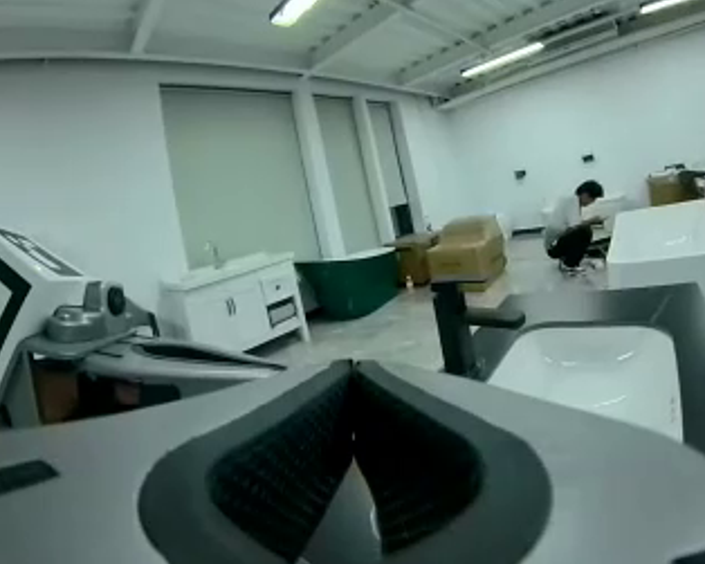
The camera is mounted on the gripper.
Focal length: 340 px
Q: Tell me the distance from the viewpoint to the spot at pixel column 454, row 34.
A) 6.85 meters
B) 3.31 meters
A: B
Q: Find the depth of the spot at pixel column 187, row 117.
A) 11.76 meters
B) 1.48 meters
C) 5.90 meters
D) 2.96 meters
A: D
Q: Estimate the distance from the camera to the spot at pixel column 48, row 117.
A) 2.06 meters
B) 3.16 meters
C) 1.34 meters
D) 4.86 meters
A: A
